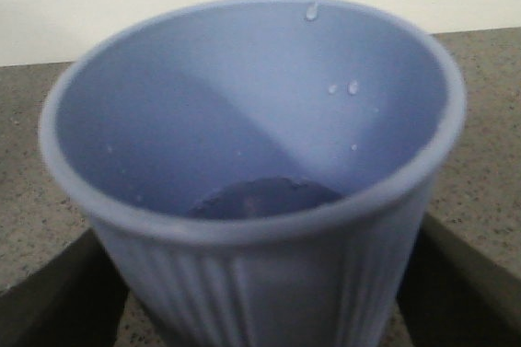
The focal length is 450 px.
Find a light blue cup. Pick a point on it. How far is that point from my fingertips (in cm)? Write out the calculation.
Where the fingertips would meet: at (268, 241), depth ~ 11.7 cm
Light blue cup: at (210, 97), depth ~ 12.5 cm
Ahead = object depth - fingertip depth = 12.5 - 11.7 = 0.8 cm
Right of the fingertips ~ -1.6 cm
Down from the fingertips ~ -3.8 cm
Distance = sqrt(ahead**2 + right**2 + down**2) = sqrt(0.8**2 + (-1.6)**2 + (-3.8)**2) = 4.2 cm
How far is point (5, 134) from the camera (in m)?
0.300
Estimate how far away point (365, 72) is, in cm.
11.2
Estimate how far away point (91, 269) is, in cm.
8.7
